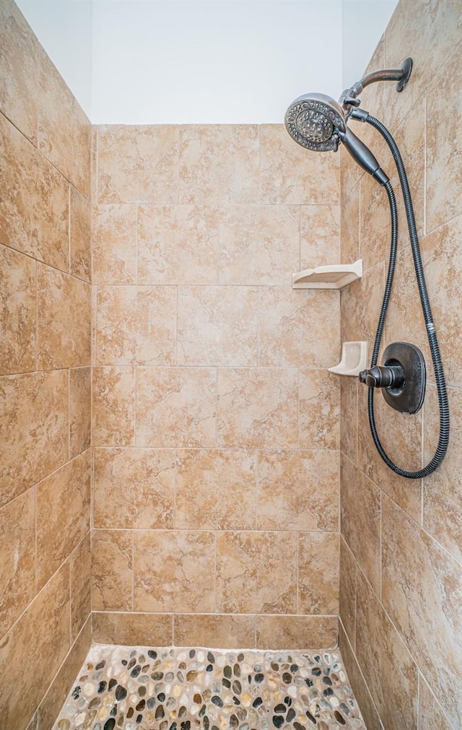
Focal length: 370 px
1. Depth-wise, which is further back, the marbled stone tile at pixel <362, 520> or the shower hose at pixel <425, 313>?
the marbled stone tile
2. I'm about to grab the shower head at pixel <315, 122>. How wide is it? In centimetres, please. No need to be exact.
13 cm
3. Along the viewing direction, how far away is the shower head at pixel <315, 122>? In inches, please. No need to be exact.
34 in
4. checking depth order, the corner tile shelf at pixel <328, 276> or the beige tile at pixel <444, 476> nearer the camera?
the beige tile
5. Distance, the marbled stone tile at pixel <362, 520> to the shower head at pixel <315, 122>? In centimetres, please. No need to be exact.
107 cm
